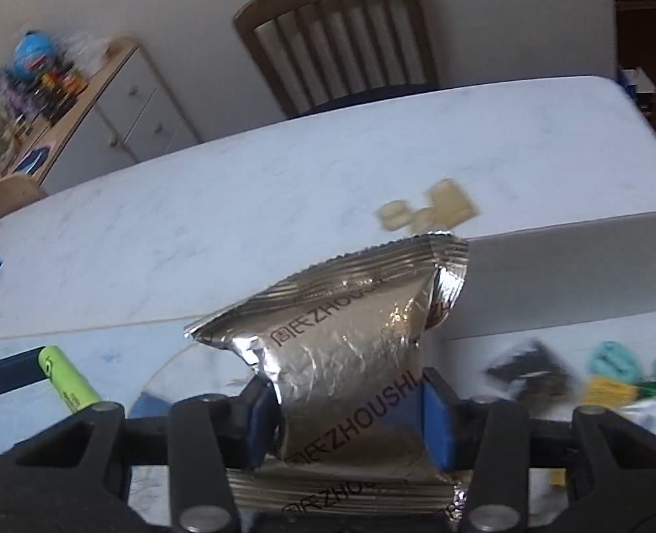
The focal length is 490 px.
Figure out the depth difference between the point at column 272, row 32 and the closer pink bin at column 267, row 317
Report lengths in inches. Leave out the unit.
no pink bin in this image
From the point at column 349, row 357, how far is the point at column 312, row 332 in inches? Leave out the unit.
0.5
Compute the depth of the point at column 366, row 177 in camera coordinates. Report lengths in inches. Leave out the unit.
20.5
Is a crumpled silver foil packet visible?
yes
